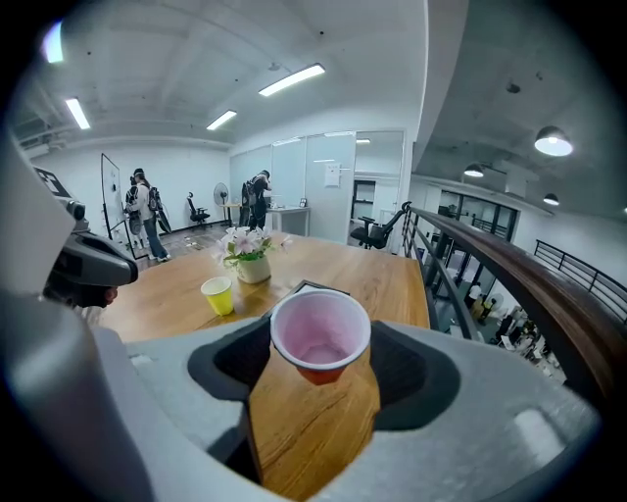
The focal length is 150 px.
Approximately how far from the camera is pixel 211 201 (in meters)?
4.340

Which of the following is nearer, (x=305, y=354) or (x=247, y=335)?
(x=247, y=335)

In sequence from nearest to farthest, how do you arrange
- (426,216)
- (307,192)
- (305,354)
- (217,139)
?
(305,354) → (426,216) → (307,192) → (217,139)

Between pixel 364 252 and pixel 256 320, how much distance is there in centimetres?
71.7

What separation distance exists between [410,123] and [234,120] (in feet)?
15.473

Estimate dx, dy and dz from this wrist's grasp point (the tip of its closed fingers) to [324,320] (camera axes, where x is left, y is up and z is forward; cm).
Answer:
(-1.3, -0.6, 0.5)

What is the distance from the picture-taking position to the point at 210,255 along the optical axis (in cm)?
64.2

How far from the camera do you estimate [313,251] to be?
0.736 m

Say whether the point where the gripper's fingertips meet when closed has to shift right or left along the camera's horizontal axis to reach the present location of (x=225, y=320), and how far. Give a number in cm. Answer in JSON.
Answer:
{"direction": "left", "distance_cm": 21.4}

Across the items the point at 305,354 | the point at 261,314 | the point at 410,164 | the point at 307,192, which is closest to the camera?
the point at 305,354

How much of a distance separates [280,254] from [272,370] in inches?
20.37

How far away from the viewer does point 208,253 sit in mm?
658

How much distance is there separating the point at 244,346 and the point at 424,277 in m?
1.031

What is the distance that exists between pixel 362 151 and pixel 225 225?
4.922 m

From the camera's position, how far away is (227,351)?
2.05 inches

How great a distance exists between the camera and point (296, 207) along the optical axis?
3.334 meters

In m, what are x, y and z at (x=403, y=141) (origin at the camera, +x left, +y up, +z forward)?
(-1.569, 1.906, 2.147)

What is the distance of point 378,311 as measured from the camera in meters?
0.357

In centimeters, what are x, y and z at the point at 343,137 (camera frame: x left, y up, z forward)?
(-53.7, 221.2, 260.8)

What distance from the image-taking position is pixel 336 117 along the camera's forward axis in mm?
2491

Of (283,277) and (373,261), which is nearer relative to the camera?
(283,277)

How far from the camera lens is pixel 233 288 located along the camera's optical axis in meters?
0.424

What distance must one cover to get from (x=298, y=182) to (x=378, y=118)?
220.1 cm

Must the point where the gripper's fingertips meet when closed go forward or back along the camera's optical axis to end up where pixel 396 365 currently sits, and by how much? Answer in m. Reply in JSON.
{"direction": "back", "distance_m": 0.049}

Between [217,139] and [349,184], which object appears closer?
[349,184]

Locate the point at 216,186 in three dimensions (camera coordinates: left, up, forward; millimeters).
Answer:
(3441, 2026, 4286)

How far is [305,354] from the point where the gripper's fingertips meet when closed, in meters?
0.042
